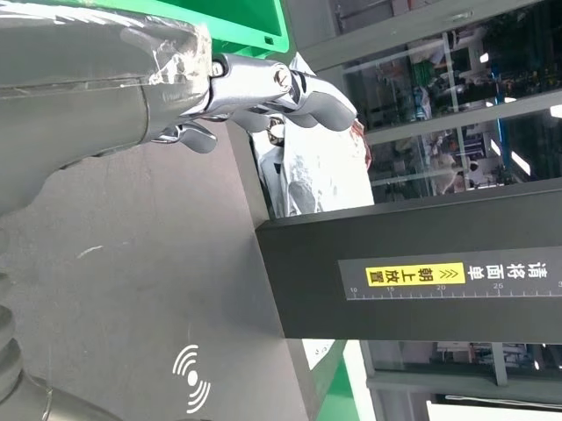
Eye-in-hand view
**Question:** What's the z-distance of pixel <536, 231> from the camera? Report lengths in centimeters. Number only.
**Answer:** 34.2

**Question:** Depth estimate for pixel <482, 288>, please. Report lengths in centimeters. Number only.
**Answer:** 37.3

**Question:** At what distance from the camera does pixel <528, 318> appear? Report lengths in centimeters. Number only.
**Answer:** 36.6

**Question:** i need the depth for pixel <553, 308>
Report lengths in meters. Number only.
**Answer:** 0.355

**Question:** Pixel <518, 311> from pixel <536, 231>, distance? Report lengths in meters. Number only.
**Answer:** 0.080

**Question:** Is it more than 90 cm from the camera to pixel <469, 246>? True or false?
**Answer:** false

